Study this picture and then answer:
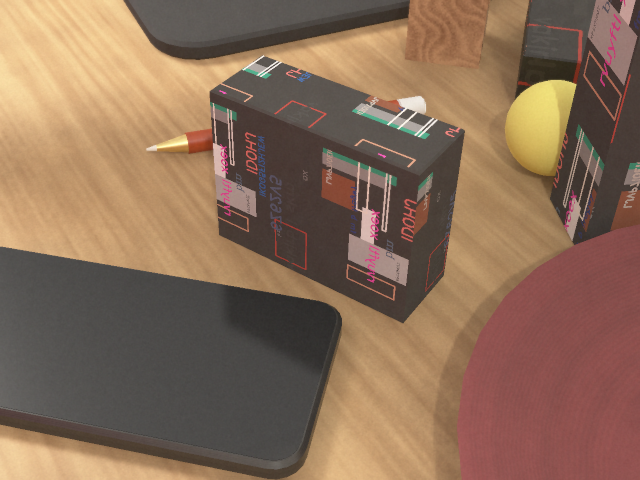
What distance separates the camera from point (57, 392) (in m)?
0.288

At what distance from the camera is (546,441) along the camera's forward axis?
273 millimetres

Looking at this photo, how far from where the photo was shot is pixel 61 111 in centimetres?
42.3

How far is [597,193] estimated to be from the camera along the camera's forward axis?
33.3cm

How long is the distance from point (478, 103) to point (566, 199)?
9.1 centimetres

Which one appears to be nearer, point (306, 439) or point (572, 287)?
point (306, 439)

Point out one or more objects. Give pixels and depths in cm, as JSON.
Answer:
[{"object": "box", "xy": [335, 183], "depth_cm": 30.5}]

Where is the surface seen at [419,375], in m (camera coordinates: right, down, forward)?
(0.033, 0.045, 0.307)

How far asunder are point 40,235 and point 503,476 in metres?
0.201

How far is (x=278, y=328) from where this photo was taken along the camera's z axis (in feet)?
1.019

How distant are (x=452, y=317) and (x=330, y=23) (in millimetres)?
209

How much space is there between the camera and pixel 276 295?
0.323 meters

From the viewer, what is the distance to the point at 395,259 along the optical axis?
30.8 centimetres

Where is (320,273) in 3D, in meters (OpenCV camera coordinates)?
(0.000, 0.012, 0.335)

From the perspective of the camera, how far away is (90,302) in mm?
318

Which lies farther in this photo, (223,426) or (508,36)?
(508,36)

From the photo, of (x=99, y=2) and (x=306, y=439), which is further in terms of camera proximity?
(x=99, y=2)

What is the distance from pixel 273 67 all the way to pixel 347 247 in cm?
6.9
